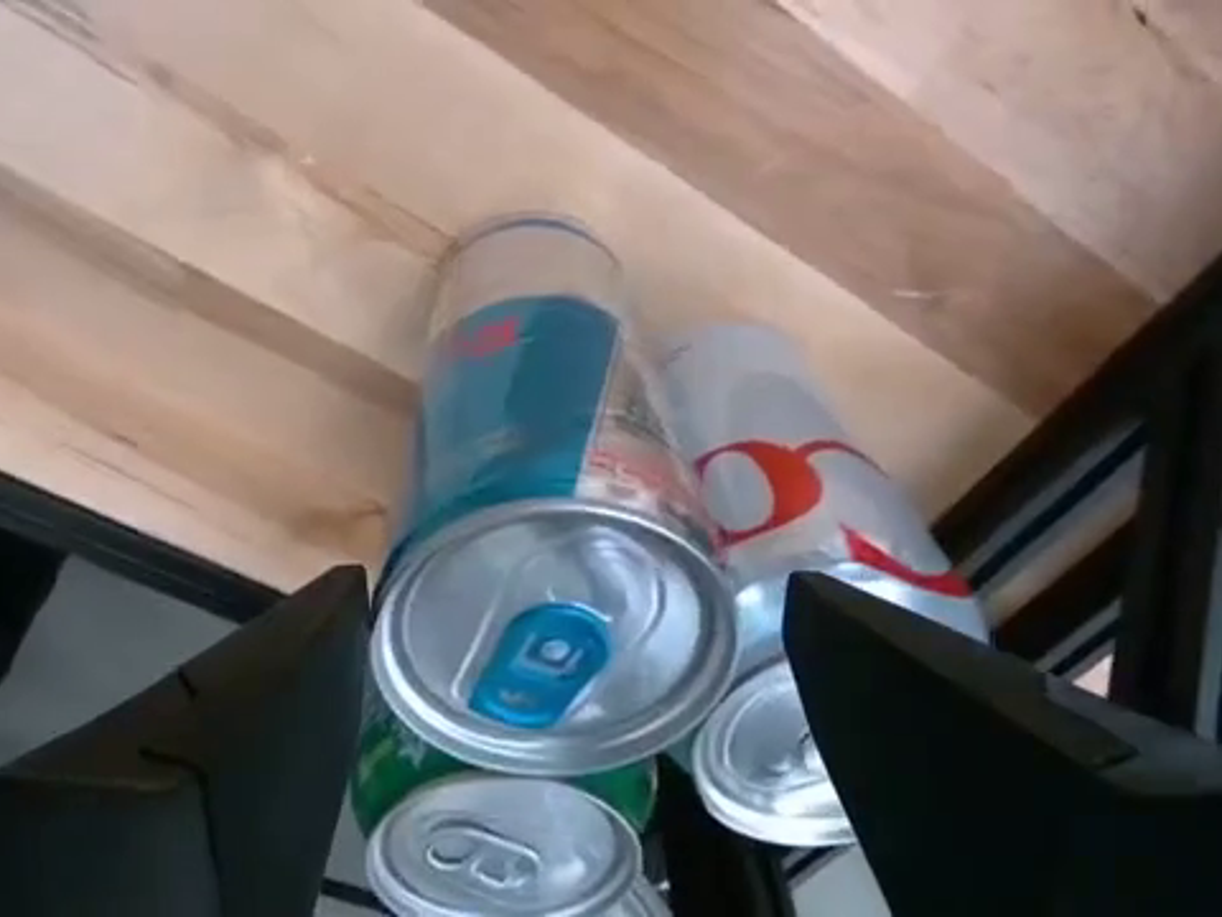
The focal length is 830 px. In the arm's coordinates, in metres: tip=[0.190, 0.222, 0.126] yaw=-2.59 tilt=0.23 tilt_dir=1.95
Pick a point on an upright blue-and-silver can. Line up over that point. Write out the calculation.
Upright blue-and-silver can: at (543, 648)
Spot straight below the gripper: (597, 547)
Offset right in the picture ≈ -0.007 m
Offset up in the picture ≈ -0.017 m
Picture right, in the arm's axes = (cos(yaw), sin(yaw)) = (cos(-2.59), sin(-2.59)) = (-0.852, -0.524)
Picture up, in the arm's axes = (-sin(yaw), cos(yaw)) = (0.524, -0.852)
Move = offset right × picture right + offset up × picture up = -0.007 × (-0.852, -0.524) + (-0.017) × (0.524, -0.852) = (-0.003, 0.018) m
Target = tip + move = (0.190, 0.222) + (-0.003, 0.018) = (0.187, 0.240) m
Distance to move = √((-0.003)² + 0.018²) = 0.018 m
Lined up already (within 0.02 m)? 0.018 < 0.02, so yes
